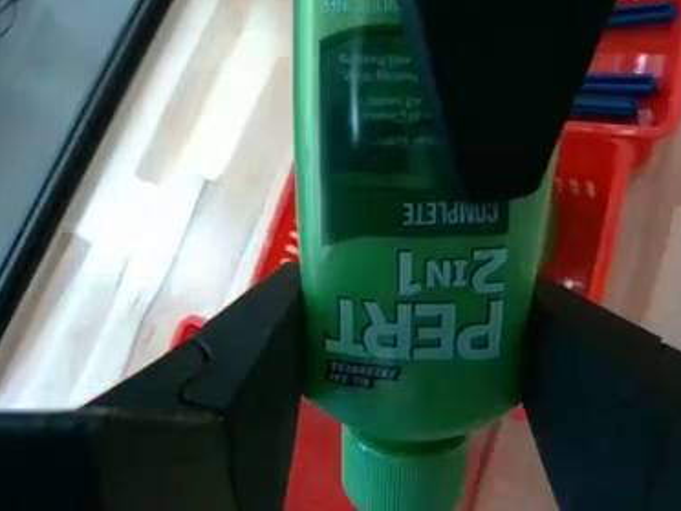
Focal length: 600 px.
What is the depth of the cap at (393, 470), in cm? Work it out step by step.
Actual size ~ 2.0 cm
Edge pixels: (343, 468), (464, 473)
Size in pixels = sqrt((464 - 343)**2 + (473 - 468)**2) = 121 px
Depth = focal length * actual size / size in pixels = 600 * 2.0 / 121 = 9.9 cm
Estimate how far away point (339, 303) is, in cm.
8.8
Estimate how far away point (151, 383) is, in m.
0.064
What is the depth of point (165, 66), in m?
0.475
